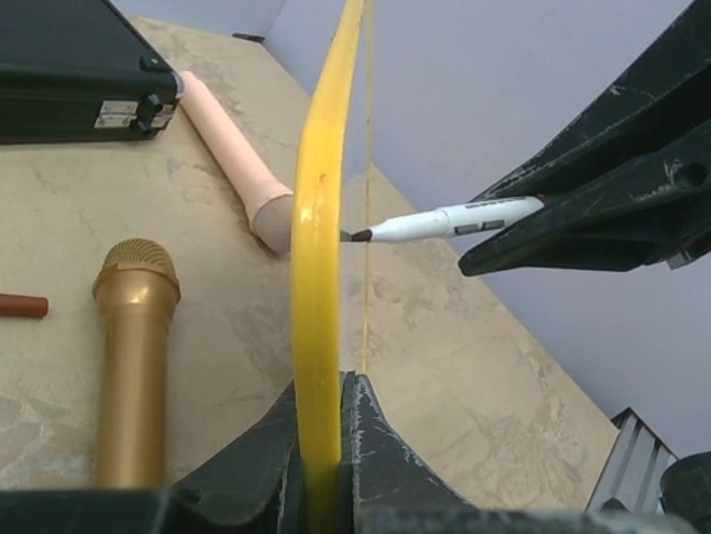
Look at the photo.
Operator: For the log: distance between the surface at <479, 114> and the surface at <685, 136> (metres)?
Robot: 0.568
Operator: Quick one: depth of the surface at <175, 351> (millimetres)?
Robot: 364
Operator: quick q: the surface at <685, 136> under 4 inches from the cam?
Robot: No.
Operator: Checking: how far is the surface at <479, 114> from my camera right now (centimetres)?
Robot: 72.7
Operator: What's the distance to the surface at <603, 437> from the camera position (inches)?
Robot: 24.3
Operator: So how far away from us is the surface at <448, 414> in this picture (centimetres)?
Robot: 48.2
